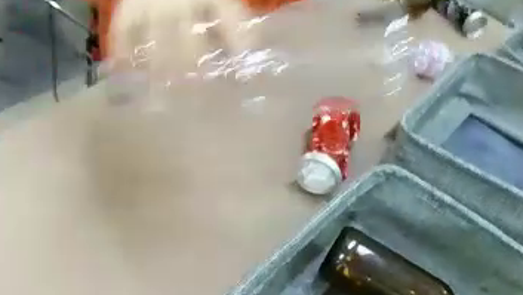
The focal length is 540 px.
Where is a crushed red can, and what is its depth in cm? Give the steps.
Location: (328, 137)
Endpoints: (306, 140), (350, 152)
Apparent span = √((350 − 306)² + (152 − 140)²) = 46 px
True span ≈ 4.9 cm
Depth = focal length × true span / apparent span = 540 × 4.9 / 46 = 57.5 cm
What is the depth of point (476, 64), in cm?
74.7
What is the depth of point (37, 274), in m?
0.41
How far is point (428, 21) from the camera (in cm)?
97.6
